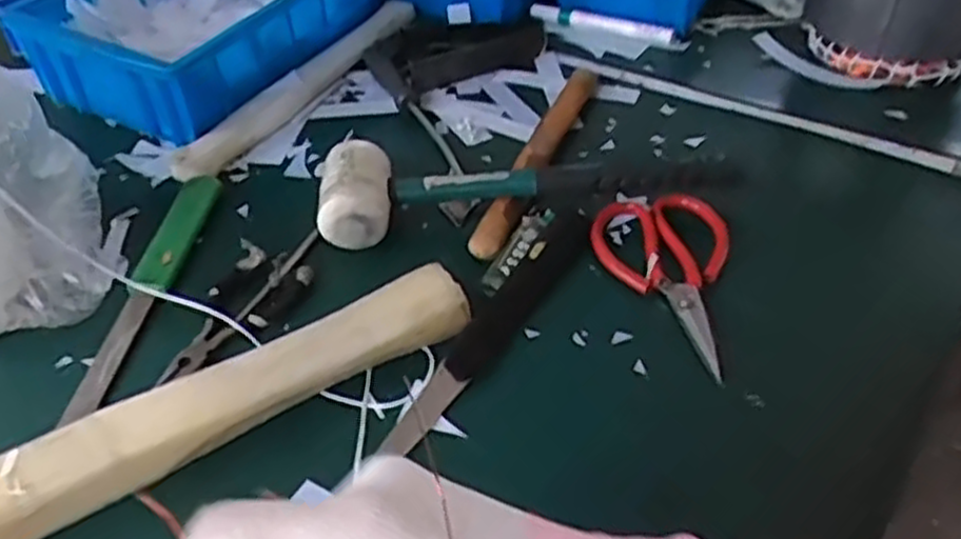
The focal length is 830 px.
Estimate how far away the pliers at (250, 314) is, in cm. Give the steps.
Opposite edges: (155, 386), (314, 230)
Actual size parallel to the image plane ≈ 13.9 cm
Size in the image = √((314 - 155)² + (386 - 230)²) = 223 px
Depth = focal length · actual size / size in the image = 830 · 13.9 / 223 = 51.7 cm
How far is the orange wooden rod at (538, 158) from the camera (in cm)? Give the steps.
Opposite edges: (587, 69), (476, 258)
Actual size parallel to the image plane ≈ 16.6 cm
Size in the image = √((587 - 476)² + (258 - 69)²) = 219 px
Depth = focal length · actual size / size in the image = 830 · 16.6 / 219 = 62.9 cm
